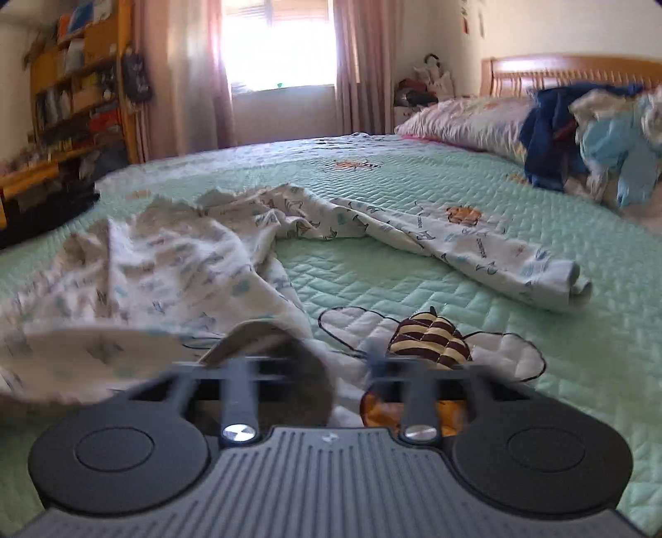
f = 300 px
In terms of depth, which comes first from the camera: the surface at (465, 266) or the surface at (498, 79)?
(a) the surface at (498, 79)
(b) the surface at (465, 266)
(b) the surface at (465, 266)
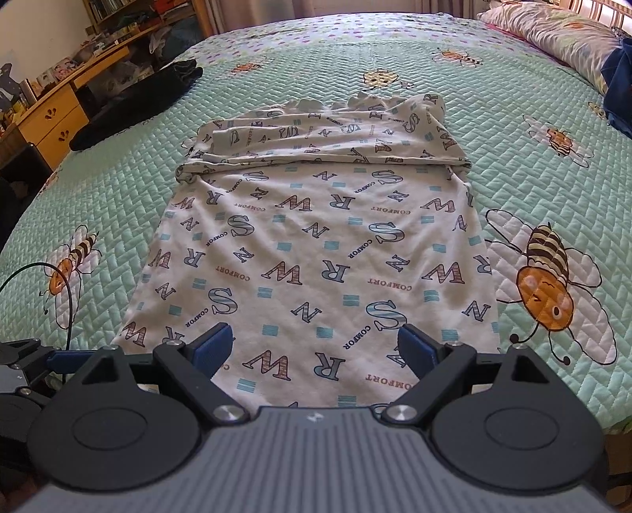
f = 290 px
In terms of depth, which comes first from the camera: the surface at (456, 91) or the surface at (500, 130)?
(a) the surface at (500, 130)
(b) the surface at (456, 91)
(a) the surface at (500, 130)
